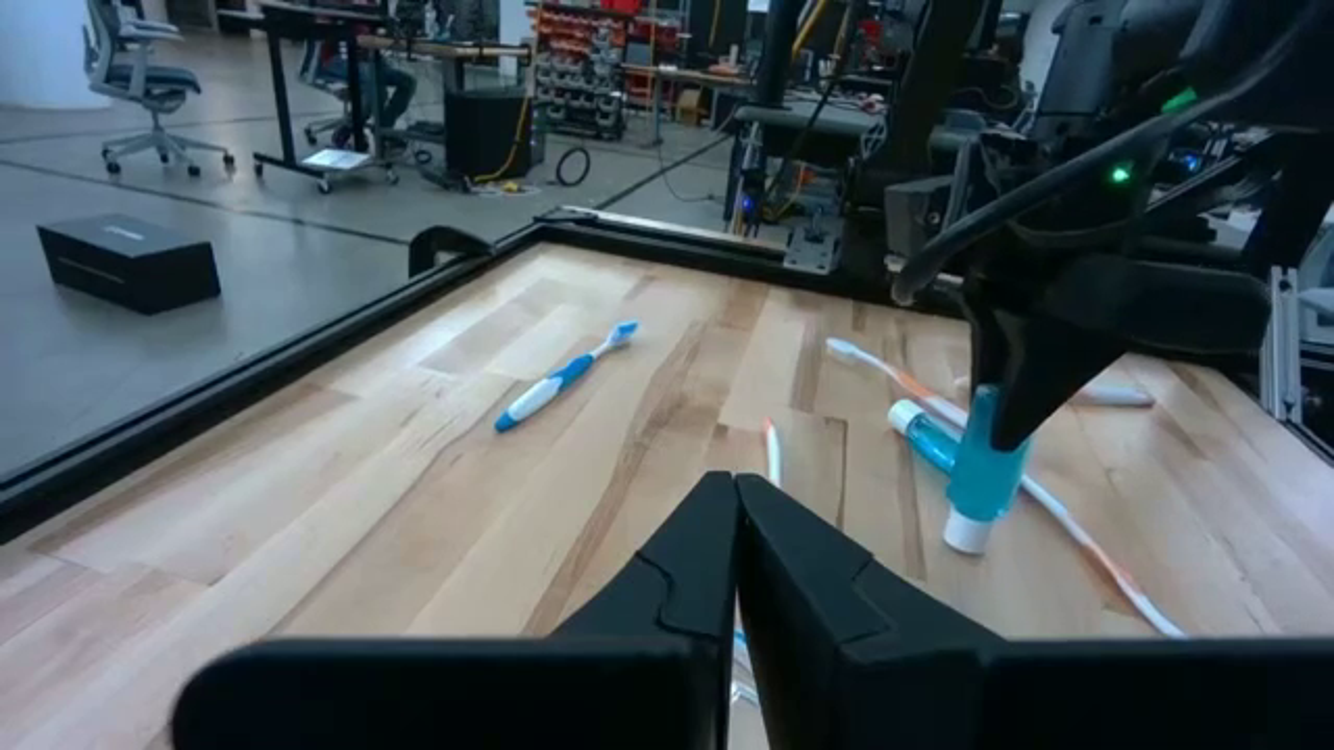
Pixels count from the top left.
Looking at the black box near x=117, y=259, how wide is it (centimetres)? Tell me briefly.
roughly 25 centimeters
